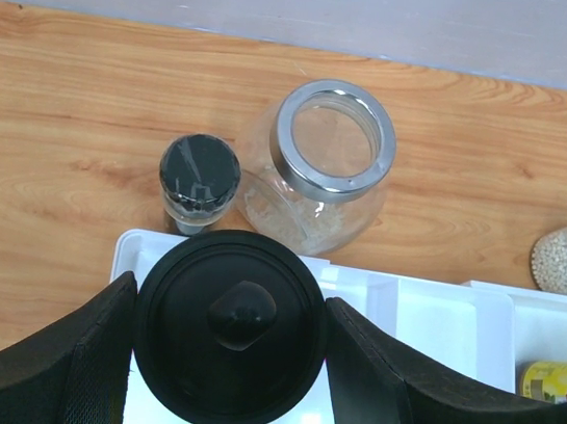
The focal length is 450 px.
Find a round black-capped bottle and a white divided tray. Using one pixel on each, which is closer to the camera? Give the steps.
Round black-capped bottle: at (199, 160), depth ≈ 22.5 cm
White divided tray: at (453, 320), depth ≈ 33.3 cm
Compare the depths: 22.5 < 33.3
Answer: round black-capped bottle
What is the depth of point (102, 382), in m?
0.08
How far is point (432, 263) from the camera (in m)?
0.35
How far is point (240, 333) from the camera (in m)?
0.13
